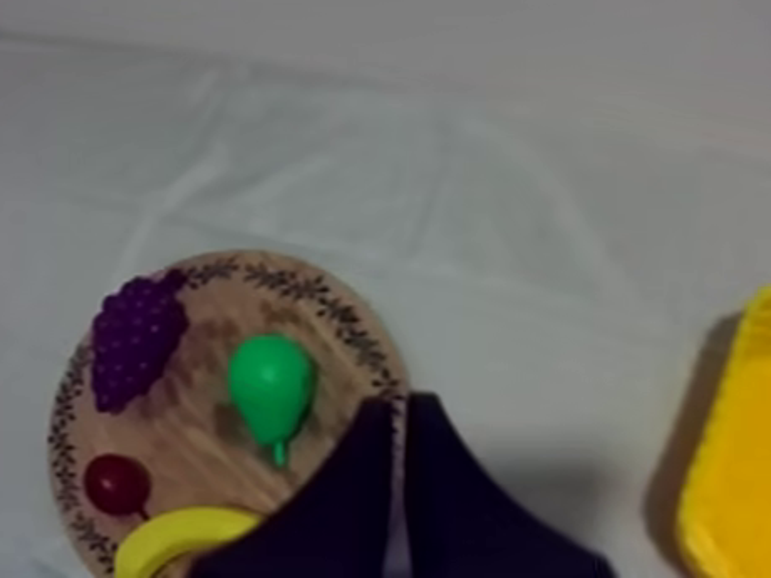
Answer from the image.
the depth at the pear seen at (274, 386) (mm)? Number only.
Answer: 426
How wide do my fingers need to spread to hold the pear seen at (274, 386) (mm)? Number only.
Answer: 60
